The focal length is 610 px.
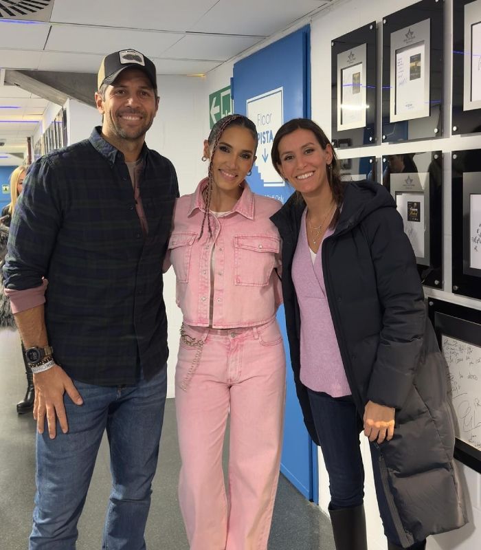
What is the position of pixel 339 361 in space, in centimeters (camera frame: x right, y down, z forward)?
(31, 27, 190)

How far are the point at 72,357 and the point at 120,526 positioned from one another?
63 cm

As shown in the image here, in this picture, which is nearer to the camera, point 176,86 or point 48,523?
point 48,523

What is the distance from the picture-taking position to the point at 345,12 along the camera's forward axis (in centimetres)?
239

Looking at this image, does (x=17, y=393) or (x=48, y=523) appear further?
(x=17, y=393)

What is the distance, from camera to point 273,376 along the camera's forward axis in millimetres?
2023

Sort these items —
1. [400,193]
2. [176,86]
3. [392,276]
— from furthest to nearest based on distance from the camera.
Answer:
1. [176,86]
2. [400,193]
3. [392,276]

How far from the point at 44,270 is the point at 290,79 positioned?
163cm

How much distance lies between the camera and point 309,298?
1944 mm

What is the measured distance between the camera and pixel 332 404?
196 cm

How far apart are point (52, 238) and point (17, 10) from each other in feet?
4.34

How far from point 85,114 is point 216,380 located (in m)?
2.88

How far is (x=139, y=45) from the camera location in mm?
3270

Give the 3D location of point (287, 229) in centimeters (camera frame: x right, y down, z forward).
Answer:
(15, -15, 200)

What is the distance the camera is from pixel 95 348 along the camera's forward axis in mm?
1872

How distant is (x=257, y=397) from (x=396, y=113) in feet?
3.51

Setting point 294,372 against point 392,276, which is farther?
point 294,372

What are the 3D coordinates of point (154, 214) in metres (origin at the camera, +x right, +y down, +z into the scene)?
(-0.28, -0.20, 1.98)

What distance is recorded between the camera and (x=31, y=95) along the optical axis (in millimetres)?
5426

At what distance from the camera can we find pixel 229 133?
2004 mm

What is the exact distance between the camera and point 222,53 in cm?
353

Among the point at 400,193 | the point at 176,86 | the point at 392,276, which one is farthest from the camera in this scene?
the point at 176,86

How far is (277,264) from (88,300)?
66cm
